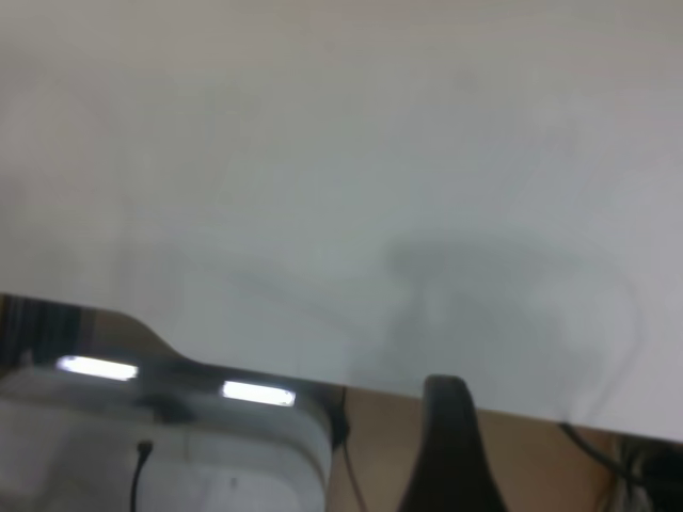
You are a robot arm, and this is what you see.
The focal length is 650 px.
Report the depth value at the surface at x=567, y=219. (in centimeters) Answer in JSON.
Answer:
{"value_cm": 42.5}
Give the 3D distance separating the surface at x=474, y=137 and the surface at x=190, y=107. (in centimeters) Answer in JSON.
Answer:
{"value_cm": 18.7}
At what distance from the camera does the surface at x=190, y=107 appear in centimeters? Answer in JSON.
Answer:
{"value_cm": 42.9}
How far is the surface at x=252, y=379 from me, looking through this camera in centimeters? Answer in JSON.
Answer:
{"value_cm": 47.4}
